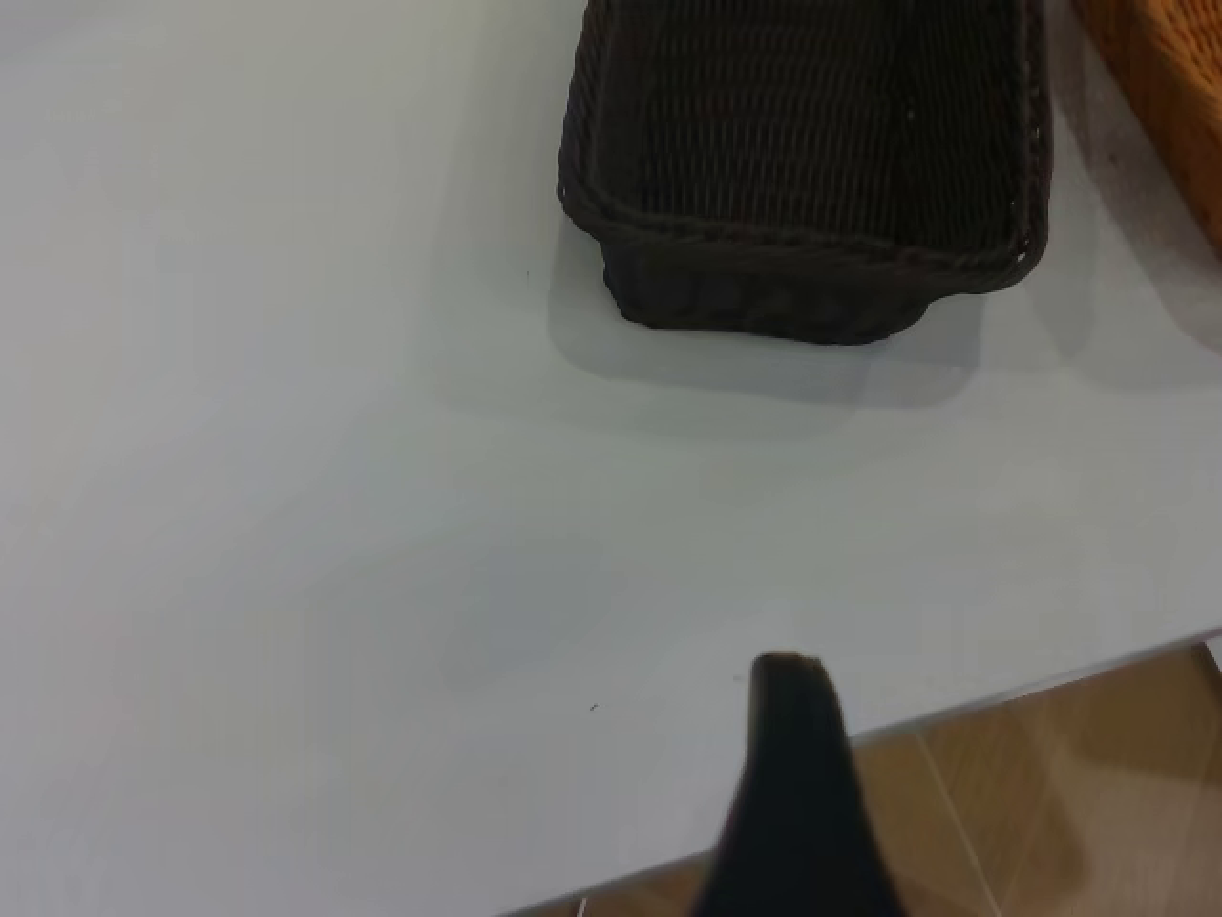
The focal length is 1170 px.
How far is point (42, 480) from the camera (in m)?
0.526
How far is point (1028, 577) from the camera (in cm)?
50.6
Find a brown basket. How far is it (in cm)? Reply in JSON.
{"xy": [804, 170], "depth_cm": 58.6}
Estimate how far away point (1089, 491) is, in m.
0.525
